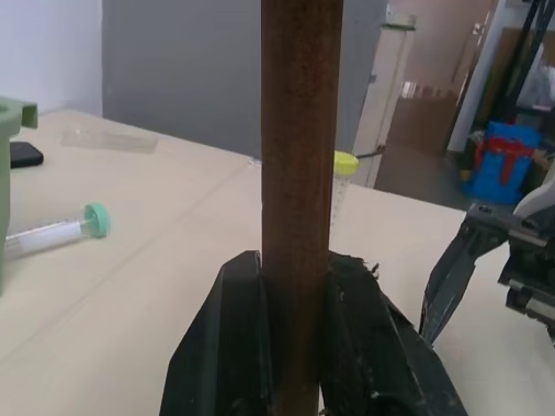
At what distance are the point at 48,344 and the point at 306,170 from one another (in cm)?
28.8

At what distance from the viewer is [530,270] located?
0.203 metres

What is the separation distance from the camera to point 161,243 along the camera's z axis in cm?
42.2

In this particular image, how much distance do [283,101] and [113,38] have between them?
2.975 ft

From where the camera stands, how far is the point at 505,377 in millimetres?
335

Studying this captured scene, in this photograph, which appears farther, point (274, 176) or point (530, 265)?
point (530, 265)

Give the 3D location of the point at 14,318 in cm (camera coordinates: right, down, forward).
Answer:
(-19.3, 8.1, 30.1)

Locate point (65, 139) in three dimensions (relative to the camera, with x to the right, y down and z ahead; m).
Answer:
(-0.318, -0.102, 0.633)

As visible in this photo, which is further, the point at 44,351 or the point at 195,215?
the point at 195,215

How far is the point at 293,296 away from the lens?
7.8cm

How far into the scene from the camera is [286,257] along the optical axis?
0.250 feet

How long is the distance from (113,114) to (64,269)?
0.634 m

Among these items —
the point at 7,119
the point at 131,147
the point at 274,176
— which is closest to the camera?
the point at 274,176

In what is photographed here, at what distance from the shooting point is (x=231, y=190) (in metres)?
0.572

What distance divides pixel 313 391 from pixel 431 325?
0.102m

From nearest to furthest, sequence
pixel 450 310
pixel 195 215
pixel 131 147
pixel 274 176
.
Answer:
pixel 274 176, pixel 450 310, pixel 195 215, pixel 131 147

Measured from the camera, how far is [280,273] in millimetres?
77

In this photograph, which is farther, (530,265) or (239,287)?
(530,265)

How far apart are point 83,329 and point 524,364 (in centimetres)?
34.3

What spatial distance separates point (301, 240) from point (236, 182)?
1.734 feet

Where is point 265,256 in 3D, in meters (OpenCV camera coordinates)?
(-0.002, 0.009, 0.079)

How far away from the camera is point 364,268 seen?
8.5cm

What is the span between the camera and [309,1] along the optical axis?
6.6 centimetres
